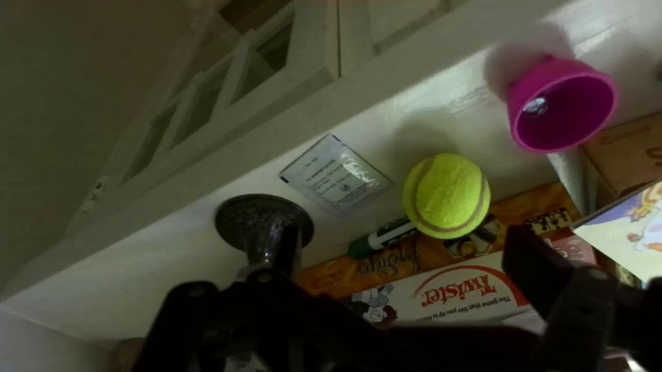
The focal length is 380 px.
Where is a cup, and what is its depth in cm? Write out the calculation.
Position in the image: (563, 105)
Edges: (530, 66), (585, 140)
Size in pixels = sqrt((585 - 530)**2 + (140 - 66)**2) = 92 px
Actual size ~ 5.9 cm
Distance from the camera = focal length * actual size / size in pixels = 380 * 5.9 / 92 = 24.4 cm
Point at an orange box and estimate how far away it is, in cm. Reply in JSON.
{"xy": [331, 274], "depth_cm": 39.4}
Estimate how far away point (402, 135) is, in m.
0.283
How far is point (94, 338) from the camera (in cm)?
57.5
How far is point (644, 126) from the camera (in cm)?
26.1
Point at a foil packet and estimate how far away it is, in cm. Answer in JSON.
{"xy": [339, 176], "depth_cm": 31.2}
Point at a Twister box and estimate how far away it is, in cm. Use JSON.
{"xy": [460, 291], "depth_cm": 29.7}
